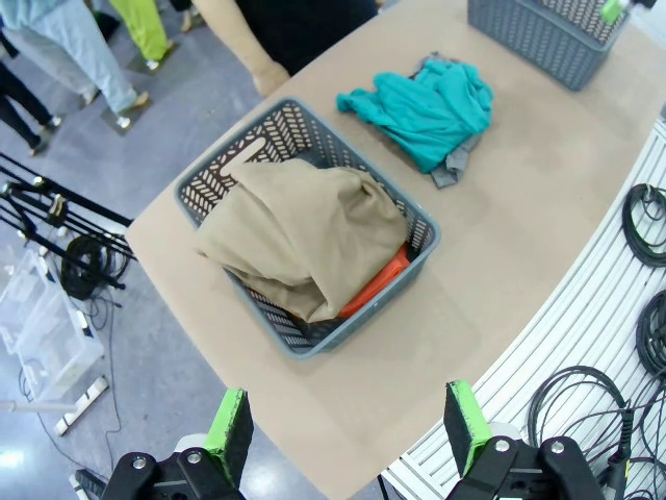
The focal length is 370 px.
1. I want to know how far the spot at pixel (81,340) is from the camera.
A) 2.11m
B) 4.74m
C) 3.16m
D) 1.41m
D) 1.41m
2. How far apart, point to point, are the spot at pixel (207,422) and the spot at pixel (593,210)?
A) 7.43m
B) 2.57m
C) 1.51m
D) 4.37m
C) 1.51m
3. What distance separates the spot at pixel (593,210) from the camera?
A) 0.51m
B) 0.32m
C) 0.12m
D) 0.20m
A) 0.51m
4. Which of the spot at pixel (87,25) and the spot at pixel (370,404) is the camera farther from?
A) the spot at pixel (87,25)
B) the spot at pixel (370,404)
A) the spot at pixel (87,25)
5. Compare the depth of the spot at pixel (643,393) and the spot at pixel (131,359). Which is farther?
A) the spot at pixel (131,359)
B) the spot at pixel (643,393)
A) the spot at pixel (131,359)
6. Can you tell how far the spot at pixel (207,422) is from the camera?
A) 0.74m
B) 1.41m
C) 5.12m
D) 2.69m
B) 1.41m
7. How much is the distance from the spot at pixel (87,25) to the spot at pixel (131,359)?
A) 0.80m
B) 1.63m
B) 1.63m
